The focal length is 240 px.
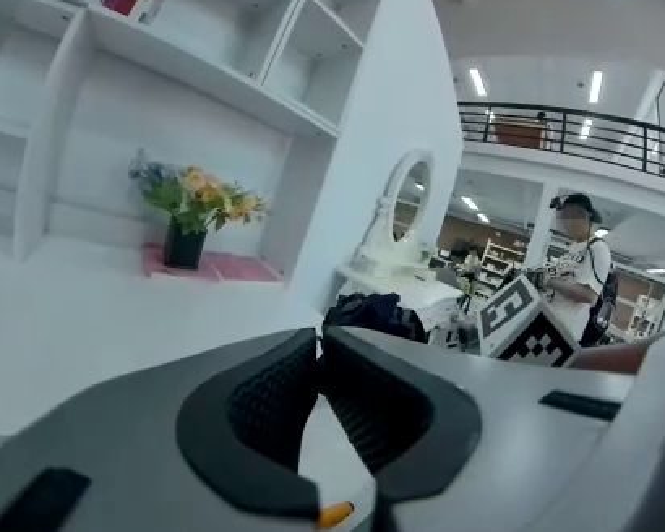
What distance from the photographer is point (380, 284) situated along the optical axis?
1247 mm

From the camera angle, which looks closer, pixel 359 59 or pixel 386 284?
pixel 359 59

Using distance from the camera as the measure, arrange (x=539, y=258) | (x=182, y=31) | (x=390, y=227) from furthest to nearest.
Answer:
1. (x=539, y=258)
2. (x=390, y=227)
3. (x=182, y=31)

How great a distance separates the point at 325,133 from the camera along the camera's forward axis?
0.67 meters

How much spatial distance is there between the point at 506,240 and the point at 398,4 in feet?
17.10

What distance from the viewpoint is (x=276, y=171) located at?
0.82 meters

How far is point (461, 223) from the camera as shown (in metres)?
5.16

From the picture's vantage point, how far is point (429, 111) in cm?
140.9

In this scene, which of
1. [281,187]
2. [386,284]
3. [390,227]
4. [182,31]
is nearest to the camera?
[182,31]

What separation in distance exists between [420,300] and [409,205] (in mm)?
766

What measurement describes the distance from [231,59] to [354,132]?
0.62 meters

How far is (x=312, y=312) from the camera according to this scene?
71.6cm

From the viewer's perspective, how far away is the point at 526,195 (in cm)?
349.5

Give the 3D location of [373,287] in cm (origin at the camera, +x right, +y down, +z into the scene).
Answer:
(19.8, 10.7, 119.0)

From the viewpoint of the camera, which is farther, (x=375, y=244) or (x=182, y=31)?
(x=375, y=244)

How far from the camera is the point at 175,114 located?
515 millimetres

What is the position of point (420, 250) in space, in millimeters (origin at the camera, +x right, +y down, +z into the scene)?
(704, -109, 1916)

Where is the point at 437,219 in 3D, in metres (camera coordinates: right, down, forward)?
(0.951, -0.393, 2.114)

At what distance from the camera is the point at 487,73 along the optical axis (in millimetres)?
3564

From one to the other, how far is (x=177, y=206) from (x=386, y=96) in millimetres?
1125

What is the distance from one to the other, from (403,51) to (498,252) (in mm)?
5082

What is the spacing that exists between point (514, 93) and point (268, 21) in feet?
18.56
